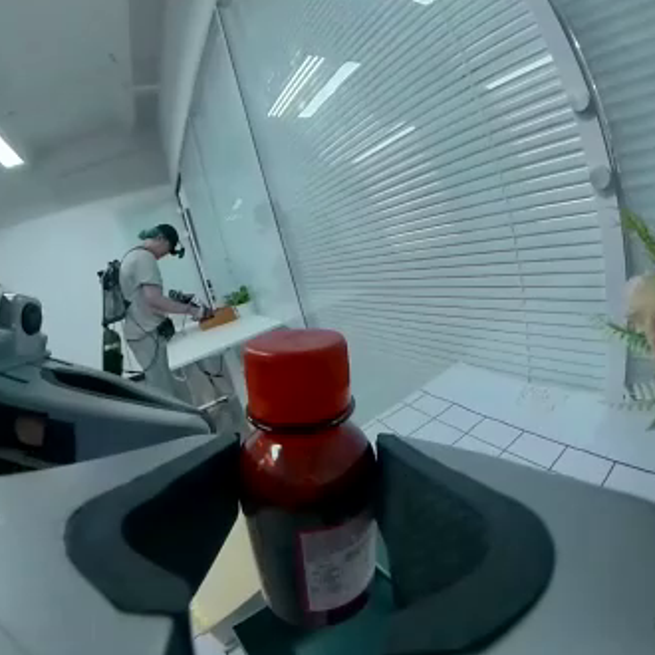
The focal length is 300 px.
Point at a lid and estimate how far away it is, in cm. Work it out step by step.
Position in the image: (296, 372)
Edges: (247, 380), (348, 374)
Size in pixels = √((348 − 247)² + (380 − 374)²) = 101 px
Actual size ≈ 3.3 cm
Distance = focal length × actual size / size in pixels = 300 × 3.3 / 101 = 9.8 cm
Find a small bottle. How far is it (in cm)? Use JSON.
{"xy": [310, 469], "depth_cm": 8.9}
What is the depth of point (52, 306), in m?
3.30
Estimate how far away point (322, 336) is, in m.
0.10
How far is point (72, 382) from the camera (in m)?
0.14
